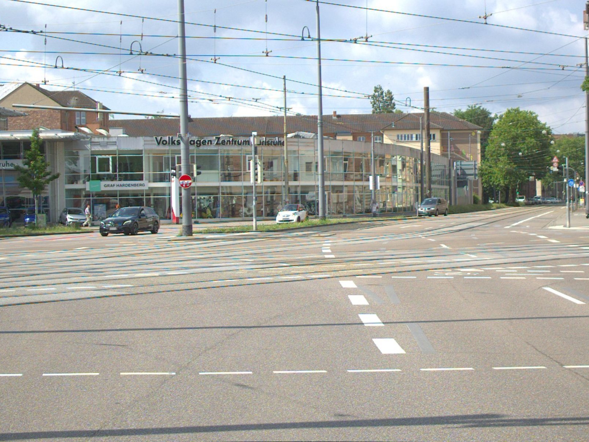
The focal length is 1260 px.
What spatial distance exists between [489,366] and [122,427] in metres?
4.70

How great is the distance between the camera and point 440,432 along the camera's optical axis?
8.75 meters

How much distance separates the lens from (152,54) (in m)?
32.8

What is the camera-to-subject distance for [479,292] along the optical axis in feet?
69.6

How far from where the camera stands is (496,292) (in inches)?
836

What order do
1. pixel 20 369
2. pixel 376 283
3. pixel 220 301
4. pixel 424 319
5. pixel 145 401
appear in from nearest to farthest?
1. pixel 145 401
2. pixel 20 369
3. pixel 424 319
4. pixel 220 301
5. pixel 376 283

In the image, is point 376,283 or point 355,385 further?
point 376,283

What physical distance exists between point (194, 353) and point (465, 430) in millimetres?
5187

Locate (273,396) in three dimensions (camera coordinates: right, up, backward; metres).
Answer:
(-0.18, -1.45, -10.47)

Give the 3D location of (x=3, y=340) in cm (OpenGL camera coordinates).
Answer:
(-333, -136, -1447)

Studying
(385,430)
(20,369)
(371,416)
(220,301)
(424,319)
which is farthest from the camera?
(220,301)

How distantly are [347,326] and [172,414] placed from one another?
697cm

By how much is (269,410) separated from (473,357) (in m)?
4.01

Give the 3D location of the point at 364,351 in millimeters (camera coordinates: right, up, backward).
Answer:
(761, -1404, -13688)

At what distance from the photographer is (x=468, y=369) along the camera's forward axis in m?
12.2

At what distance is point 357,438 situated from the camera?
8510 millimetres

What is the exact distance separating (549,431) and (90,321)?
9.08m

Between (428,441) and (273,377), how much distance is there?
3351 millimetres

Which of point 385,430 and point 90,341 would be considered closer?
point 385,430

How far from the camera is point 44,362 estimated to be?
1255 cm

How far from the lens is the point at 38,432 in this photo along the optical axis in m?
8.66

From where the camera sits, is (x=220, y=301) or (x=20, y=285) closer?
(x=220, y=301)

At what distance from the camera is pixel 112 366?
12281mm
